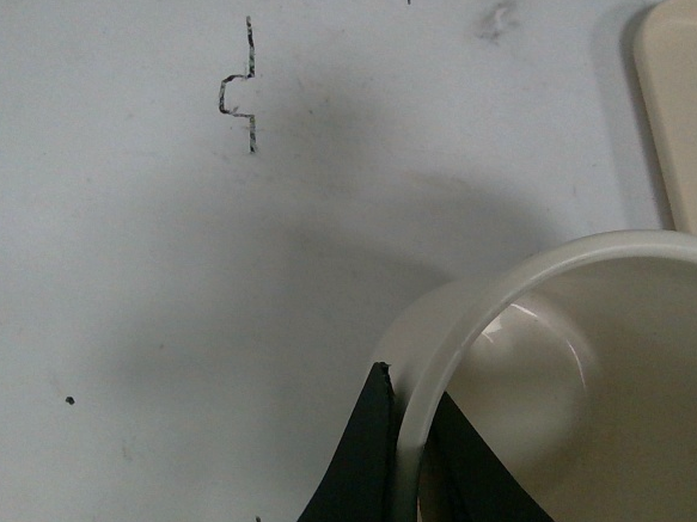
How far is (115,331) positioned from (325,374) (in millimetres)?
78

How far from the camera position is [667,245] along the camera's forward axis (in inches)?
3.23

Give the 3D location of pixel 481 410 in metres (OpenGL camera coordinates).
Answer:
(0.044, -0.049, -0.156)

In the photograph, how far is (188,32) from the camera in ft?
0.707

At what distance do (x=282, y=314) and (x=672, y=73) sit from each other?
0.699ft

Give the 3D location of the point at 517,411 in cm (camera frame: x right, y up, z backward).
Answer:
(5.5, -5.0, -15.6)

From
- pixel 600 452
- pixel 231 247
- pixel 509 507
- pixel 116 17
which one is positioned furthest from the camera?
pixel 116 17

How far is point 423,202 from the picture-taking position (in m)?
0.197

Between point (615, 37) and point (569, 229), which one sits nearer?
point (569, 229)

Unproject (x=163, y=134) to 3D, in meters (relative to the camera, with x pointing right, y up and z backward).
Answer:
(-0.077, 0.053, -0.198)

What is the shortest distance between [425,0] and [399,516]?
23.0 cm

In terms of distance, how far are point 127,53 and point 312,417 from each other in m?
0.175

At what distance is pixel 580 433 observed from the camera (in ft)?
0.502

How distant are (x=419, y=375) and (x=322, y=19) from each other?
196 millimetres

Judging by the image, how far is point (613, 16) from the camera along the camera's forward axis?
0.772 feet

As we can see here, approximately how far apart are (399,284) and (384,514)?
123 mm

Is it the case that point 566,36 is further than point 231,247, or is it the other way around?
point 566,36

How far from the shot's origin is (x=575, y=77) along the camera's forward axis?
222 millimetres

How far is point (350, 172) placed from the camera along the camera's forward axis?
199 millimetres

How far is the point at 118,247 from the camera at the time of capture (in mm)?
182

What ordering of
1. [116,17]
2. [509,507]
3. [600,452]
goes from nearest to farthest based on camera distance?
[509,507] → [600,452] → [116,17]

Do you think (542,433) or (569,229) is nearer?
(542,433)

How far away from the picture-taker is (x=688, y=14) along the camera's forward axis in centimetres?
23.2
